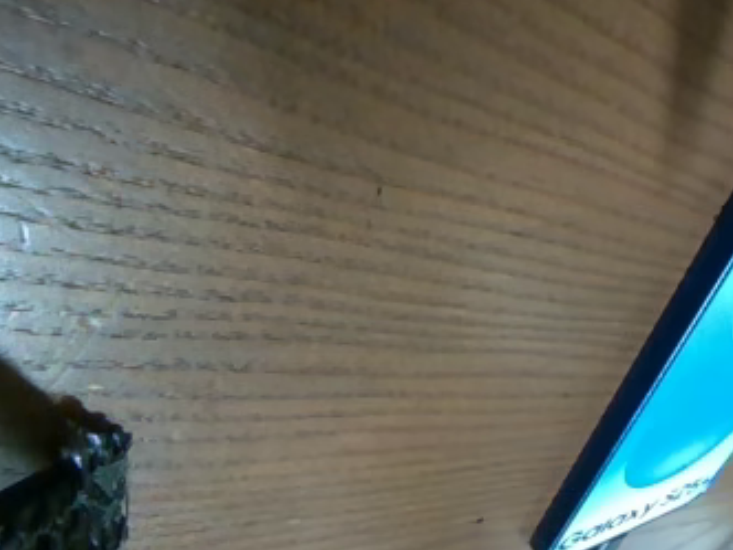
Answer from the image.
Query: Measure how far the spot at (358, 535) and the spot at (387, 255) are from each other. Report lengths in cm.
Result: about 7.7 cm
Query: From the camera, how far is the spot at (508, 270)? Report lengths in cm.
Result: about 11.6 cm
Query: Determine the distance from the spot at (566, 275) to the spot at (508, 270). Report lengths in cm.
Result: about 1.5 cm
